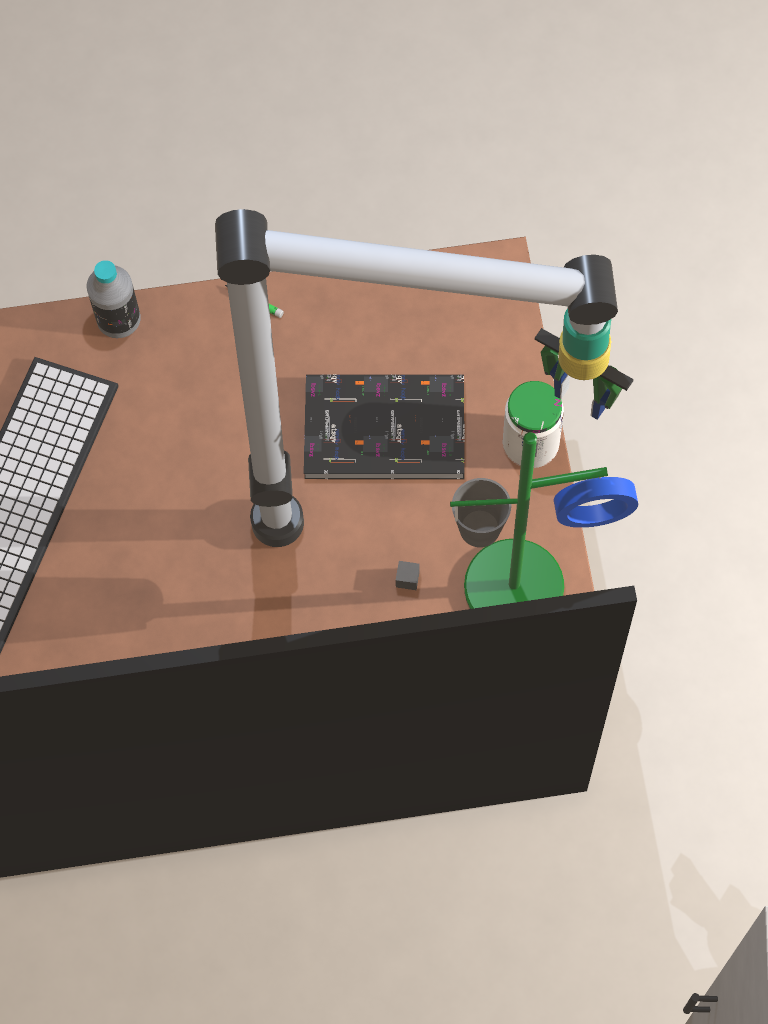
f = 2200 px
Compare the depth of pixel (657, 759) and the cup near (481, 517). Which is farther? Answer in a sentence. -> My answer is pixel (657, 759).
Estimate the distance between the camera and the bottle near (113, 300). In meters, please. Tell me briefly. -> About 3.10m.
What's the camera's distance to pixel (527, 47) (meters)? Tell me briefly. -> Approximately 4.11m.
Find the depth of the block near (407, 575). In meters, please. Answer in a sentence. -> The depth is 3.02m.
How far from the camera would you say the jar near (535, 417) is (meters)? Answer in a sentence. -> It's roughly 2.99m from the lens.
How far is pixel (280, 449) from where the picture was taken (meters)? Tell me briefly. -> Depth: 2.82m.
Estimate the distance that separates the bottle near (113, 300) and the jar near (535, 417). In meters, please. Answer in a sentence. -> That's roughly 0.62m.
